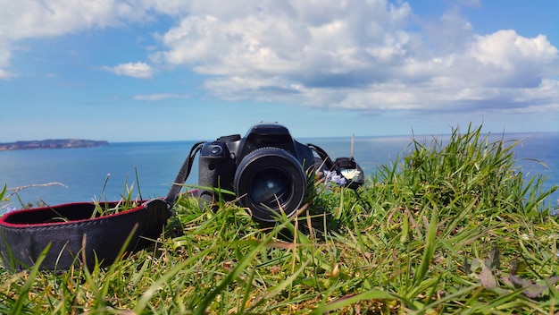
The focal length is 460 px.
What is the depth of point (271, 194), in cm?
48.7
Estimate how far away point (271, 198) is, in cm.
48.6
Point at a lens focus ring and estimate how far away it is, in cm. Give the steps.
Position in the image: (270, 183)
Endpoints: (248, 154), (293, 214)
Apparent span = sqrt((293 - 248)**2 + (214 - 154)**2) = 75 px
Real span ~ 7.6 cm
Distance from the camera = focal length * real span / apparent span = 460 * 7.6 / 75 = 46.6 cm
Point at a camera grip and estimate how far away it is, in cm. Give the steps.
Position in the image: (214, 179)
Endpoints: (212, 207), (219, 157)
Apparent span = sqrt((219 - 212)**2 + (207 - 157)**2) = 50 px
Real span ~ 5.8 cm
Distance from the camera = focal length * real span / apparent span = 460 * 5.8 / 50 = 53.4 cm
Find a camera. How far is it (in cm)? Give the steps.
Position in the image: (256, 171)
Endpoints: (198, 169), (312, 170)
Apparent span = sqrt((312 - 198)**2 + (170 - 169)**2) = 114 px
Real span ~ 12.1 cm
Distance from the camera = focal length * real span / apparent span = 460 * 12.1 / 114 = 48.8 cm
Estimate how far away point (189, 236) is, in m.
0.47
